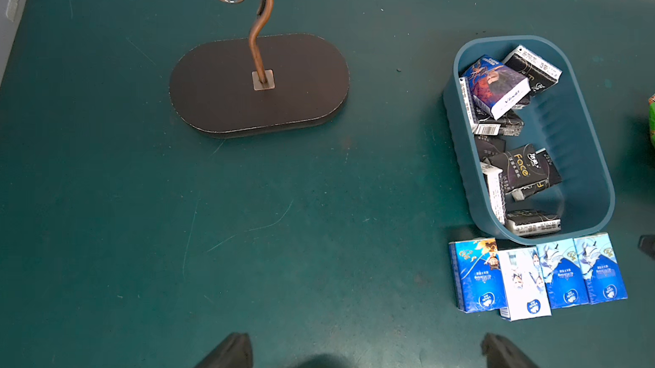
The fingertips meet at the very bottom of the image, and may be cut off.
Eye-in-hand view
Distance the end effector must still advance to draw level with the storage box at pixel x=574, y=132? I need it in meters. Reply in plain English. The forward distance from the fingertips along the gripper's axis to the storage box at pixel x=574, y=132 is 0.280m.
Is the storage box at pixel x=574, y=132 on the left or right of the gripper as seen in the photo? Reply in plain English. To grasp the storage box at pixel x=574, y=132, the jaws have to slide right.
